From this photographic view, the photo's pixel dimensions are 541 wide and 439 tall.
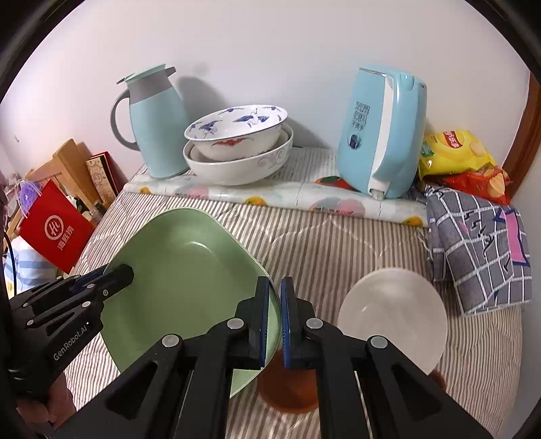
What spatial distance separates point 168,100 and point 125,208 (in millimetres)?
241

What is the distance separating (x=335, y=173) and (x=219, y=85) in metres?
0.30

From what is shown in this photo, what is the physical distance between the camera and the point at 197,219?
0.506 ft

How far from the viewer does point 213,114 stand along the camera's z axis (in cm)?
36.1

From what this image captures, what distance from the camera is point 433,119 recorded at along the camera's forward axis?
28.9cm

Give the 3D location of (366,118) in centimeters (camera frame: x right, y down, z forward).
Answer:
(12.6, -15.5, 23.7)

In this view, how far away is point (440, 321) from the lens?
0.15 m

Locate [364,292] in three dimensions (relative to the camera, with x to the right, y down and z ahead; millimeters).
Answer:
(89, 62, 187)

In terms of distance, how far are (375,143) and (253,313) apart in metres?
0.27

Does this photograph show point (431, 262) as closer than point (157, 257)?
No

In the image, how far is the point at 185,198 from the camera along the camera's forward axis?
0.35 m

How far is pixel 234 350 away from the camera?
6.6cm

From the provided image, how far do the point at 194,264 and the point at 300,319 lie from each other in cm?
10.7

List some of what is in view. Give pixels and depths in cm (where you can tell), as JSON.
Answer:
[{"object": "red paper bag", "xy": [55, 229]}, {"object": "blue kettle", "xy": [380, 131], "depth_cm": 22.7}, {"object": "yellow chip bag", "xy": [453, 150]}]

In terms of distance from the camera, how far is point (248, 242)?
0.946ft

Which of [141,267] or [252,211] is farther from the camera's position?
[252,211]

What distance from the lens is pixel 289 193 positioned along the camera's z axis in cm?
30.5

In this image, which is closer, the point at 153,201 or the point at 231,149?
the point at 231,149
